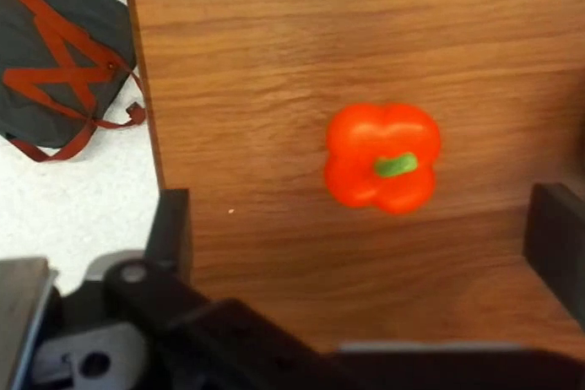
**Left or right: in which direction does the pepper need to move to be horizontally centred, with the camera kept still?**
Left

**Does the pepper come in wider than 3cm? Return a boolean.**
True

